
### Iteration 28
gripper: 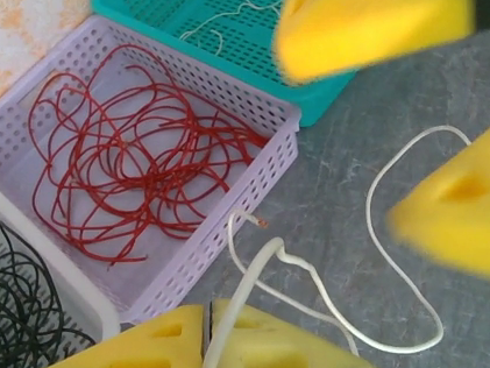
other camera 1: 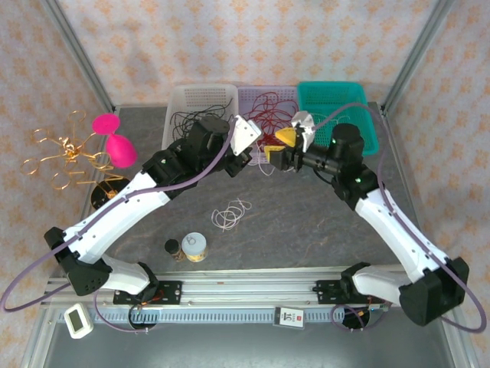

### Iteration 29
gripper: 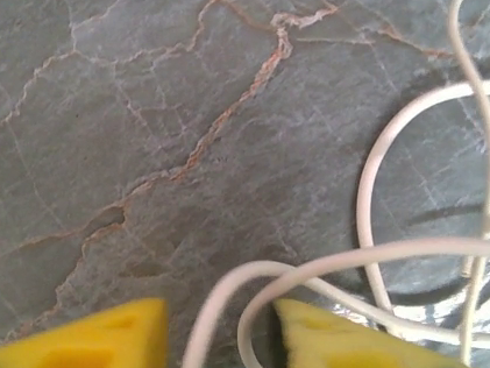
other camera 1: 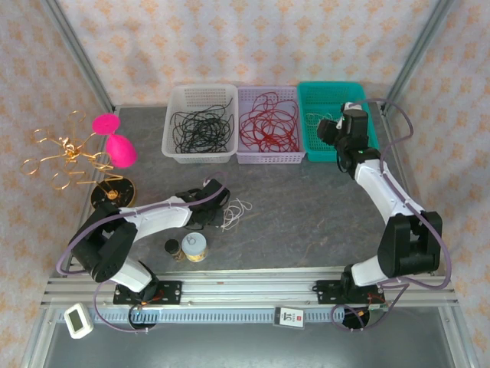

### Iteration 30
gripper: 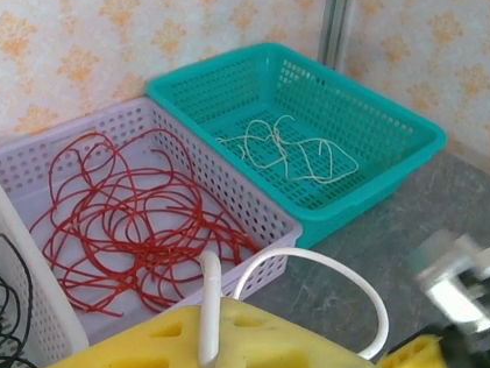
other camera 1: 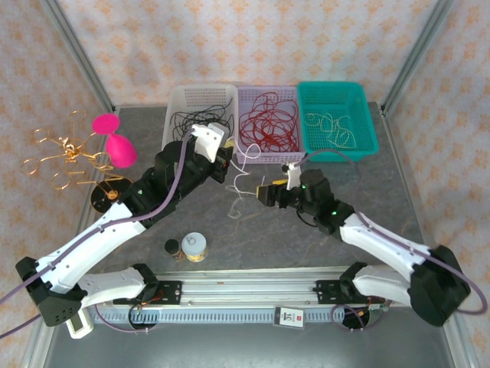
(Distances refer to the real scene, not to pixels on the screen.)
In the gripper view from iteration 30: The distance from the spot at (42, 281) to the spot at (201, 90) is 414 mm.
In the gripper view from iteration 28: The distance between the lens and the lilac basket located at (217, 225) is 398 mm.
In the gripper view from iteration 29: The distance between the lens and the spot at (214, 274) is 105 mm.
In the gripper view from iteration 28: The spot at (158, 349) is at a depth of 72 mm.
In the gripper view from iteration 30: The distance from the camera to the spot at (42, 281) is 398 mm.
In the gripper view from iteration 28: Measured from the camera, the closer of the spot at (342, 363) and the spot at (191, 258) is the spot at (342, 363).
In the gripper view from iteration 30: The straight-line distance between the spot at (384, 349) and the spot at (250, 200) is 208 mm.
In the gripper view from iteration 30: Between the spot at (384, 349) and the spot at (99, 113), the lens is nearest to the spot at (384, 349).
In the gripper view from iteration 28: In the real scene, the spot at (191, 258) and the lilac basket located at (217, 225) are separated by 42 mm, point to point.
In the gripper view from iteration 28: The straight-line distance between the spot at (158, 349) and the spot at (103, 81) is 600 mm.
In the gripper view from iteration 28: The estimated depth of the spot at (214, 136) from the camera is 529 mm.
